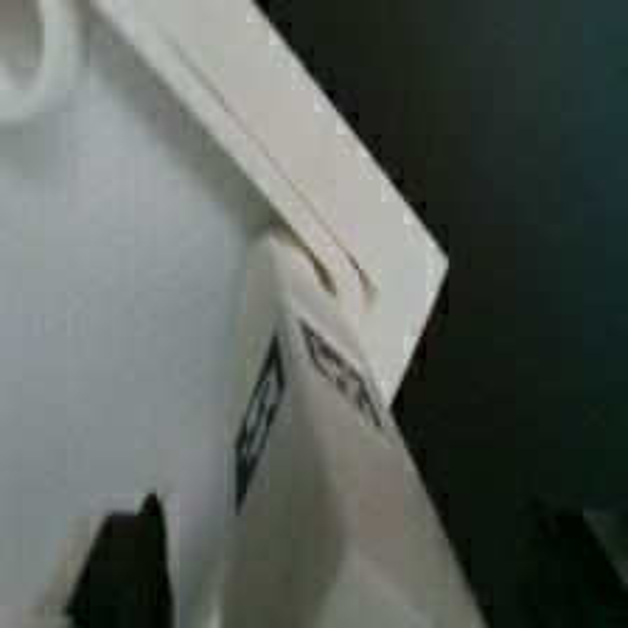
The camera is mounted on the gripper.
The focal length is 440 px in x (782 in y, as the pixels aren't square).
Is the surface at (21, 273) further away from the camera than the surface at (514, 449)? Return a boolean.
false
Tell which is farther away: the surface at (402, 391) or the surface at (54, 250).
the surface at (402, 391)
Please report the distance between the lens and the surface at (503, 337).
8.2 inches
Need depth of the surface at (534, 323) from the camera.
8.3 inches
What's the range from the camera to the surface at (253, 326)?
5.3 inches
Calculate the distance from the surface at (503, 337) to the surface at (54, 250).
7.6 inches
